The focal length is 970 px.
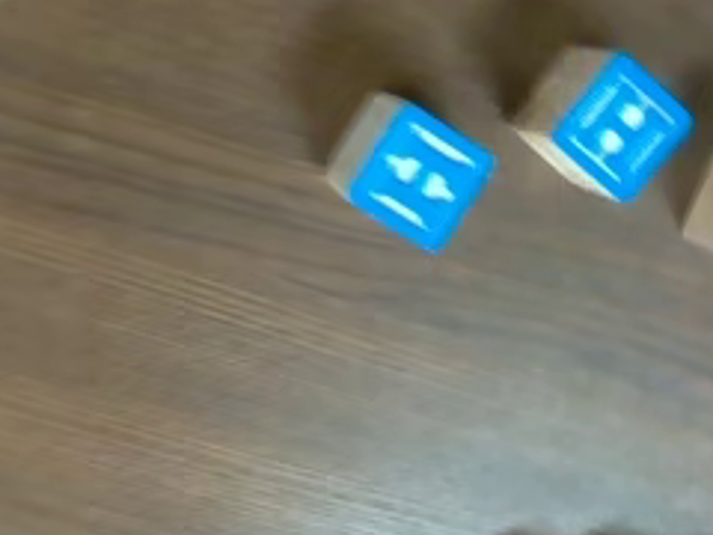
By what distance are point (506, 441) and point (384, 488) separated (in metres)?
0.042

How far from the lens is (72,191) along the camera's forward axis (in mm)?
266

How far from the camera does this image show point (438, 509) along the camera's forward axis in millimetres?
318

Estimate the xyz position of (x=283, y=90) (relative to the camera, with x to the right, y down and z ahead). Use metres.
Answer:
(-0.021, -0.050, 0.272)

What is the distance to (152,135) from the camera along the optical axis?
0.876 feet

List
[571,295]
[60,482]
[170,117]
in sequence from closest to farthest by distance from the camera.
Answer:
1. [170,117]
2. [60,482]
3. [571,295]

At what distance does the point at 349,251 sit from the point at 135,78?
0.080 meters

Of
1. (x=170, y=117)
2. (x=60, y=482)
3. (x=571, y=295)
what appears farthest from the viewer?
(x=571, y=295)

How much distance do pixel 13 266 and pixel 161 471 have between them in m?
0.078

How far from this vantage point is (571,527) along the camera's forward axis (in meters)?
0.331

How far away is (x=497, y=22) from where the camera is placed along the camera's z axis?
28.0 cm

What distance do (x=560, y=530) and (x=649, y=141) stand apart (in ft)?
0.452

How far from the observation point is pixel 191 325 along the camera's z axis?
284 millimetres

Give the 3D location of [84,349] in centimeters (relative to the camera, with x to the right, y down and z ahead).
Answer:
(-8.0, 2.4, 27.9)

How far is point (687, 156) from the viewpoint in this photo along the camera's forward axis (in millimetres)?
304

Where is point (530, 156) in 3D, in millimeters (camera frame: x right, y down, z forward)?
(51, -34, 293)

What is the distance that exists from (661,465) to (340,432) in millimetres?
111

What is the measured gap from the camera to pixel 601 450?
326mm

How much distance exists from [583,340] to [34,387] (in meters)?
0.170

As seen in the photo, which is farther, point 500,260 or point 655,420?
point 655,420

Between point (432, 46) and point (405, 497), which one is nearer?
point (432, 46)

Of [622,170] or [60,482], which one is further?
[60,482]

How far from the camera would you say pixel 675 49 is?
29.5cm
